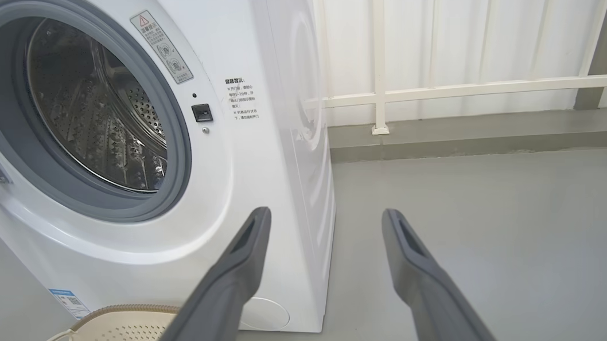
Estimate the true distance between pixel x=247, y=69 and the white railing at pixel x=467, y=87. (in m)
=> around 0.987 meters
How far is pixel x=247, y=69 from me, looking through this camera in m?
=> around 0.295 meters
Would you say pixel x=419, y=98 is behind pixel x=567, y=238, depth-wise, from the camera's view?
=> yes
